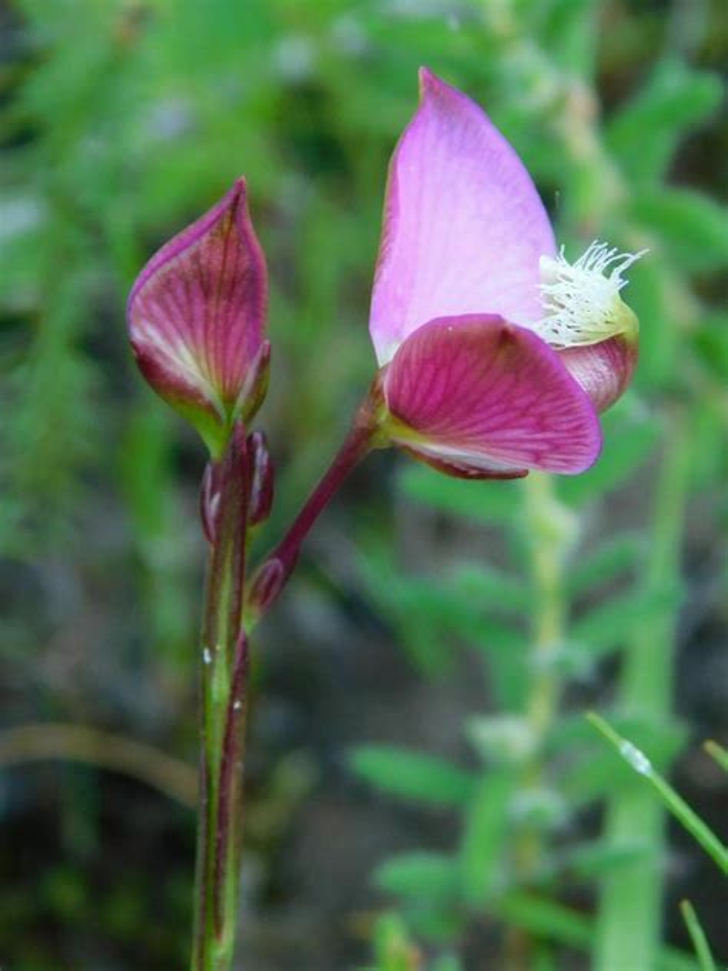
(1) will need to grip the open pink flower at [490, 306], how wide is it
I need it in millimetres. Tell me briefly.
Solution: Maybe 10mm.
(2) Roughly how long would you say the open pink flower at [490, 306] is? I need it in millimetres. Tell me briefly.
Solution: 14mm, roughly.
(3) Now find how far the vertical stem at [645, 702] is from the open pink flower at [490, 306]. I need it in millimetres. Tell me briefly.
Solution: roughly 63mm
